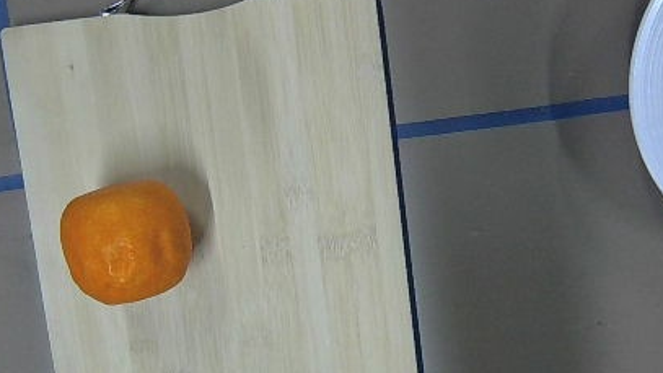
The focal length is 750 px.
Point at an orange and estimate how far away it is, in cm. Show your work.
Position in the image: (124, 232)
Endpoints: (66, 262), (188, 221)
Apparent size = √((188 − 66)² + (262 − 221)²) = 129 px
True size ≈ 7.3 cm
Distance from the camera = focal length × true size ÷ apparent size = 750 × 7.3 ÷ 129 = 42.4 cm
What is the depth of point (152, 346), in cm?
49.7
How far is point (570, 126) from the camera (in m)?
0.493
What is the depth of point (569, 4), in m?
0.483
